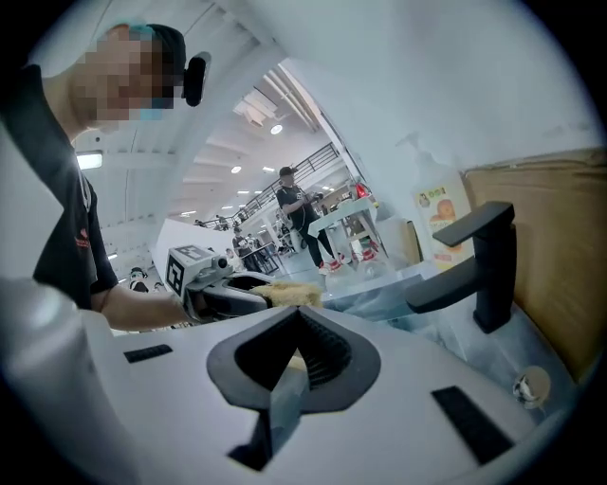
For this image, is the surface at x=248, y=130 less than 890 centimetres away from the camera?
yes
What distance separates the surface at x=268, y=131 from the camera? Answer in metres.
about 5.09 metres
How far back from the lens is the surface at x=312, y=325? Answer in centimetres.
about 9 centimetres
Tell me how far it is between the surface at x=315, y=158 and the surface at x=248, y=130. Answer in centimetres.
about 324 centimetres
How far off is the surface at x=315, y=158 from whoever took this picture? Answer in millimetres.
about 6304 millimetres
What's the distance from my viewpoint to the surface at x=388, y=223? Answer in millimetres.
about 1030 millimetres
